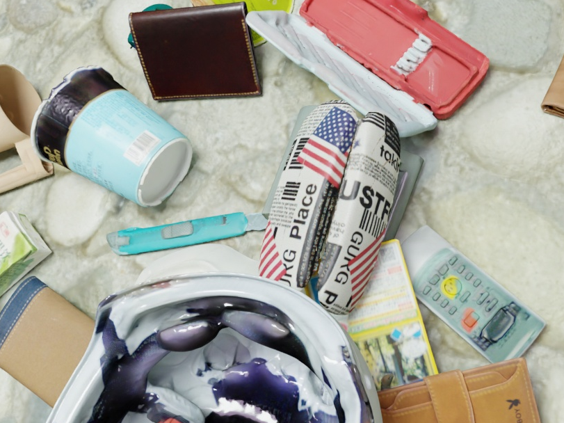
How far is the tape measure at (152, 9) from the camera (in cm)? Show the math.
Endpoints: (168, 5), (130, 47)
Physical span ≈ 6.2 cm
Span in the image = √((168 - 130)² + (47 - 5)²) = 57 px
Focal length ≈ 640 px
Distance from the camera = focal length · physical span / span in the image = 640 · 6.2 / 57 = 69.6 cm
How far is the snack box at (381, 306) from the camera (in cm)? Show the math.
Endpoints: (382, 243), (422, 379)
Physical span ≈ 11.6 cm
Span in the image = √((422 - 382)² + (379 - 243)²) = 142 px
Distance from the camera = focal length · physical span / span in the image = 640 · 11.6 / 142 = 52.3 cm
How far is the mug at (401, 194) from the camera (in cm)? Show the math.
Endpoints: (282, 157), (409, 204)
Physical span ≈ 12.1 cm
Span in the image = √((409 - 282)² + (204 - 157)²) = 135 px
Distance from the camera = focal length · physical span / span in the image = 640 · 12.1 / 135 = 57.4 cm
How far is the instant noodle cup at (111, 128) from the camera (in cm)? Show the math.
Endpoints: (49, 93), (171, 194)
Physical span ≈ 15.4 cm
Span in the image = √((171 - 49)² + (194 - 93)²) = 158 px
Distance from the camera = focal length · physical span / span in the image = 640 · 15.4 / 158 = 62.4 cm
